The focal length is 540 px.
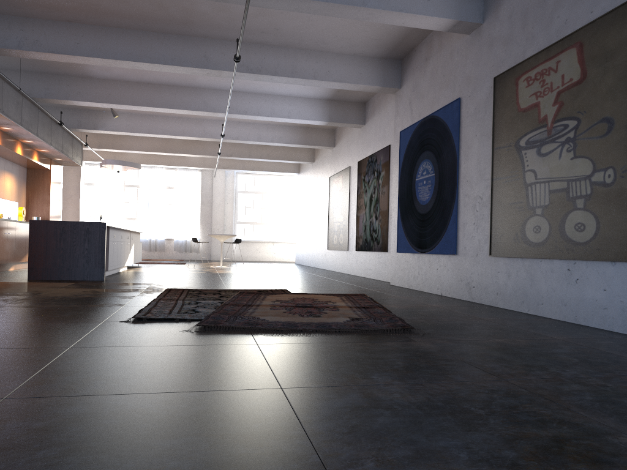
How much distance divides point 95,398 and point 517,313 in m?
4.51

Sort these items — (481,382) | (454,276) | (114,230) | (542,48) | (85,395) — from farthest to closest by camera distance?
(114,230) > (454,276) > (542,48) > (481,382) > (85,395)

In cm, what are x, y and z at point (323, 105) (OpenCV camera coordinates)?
(-29, -317, 1216)

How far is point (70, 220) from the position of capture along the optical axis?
1878 cm

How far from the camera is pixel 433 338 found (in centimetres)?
387

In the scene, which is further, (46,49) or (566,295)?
(46,49)

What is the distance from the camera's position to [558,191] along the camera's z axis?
17.0 feet

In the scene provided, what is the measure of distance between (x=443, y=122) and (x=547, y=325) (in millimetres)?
3928

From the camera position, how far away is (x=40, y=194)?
538 inches

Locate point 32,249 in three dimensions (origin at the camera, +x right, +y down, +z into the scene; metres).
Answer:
(-4.86, 0.04, 8.65)

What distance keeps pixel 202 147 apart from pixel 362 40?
31.8 ft

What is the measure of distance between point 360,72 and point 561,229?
211 inches

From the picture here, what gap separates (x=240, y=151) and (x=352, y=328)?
14.2 metres

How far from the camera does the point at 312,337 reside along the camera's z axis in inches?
149

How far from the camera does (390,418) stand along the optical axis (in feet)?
6.59

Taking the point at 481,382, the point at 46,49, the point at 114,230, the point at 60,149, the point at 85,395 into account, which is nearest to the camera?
the point at 85,395

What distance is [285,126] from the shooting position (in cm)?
1489

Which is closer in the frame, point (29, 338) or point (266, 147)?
point (29, 338)

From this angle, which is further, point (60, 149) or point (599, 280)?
point (60, 149)

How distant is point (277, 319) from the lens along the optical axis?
447cm

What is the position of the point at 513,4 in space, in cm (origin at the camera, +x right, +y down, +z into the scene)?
(198, -272, 608)

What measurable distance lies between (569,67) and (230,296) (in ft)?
14.3

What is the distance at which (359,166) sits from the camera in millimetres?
12715
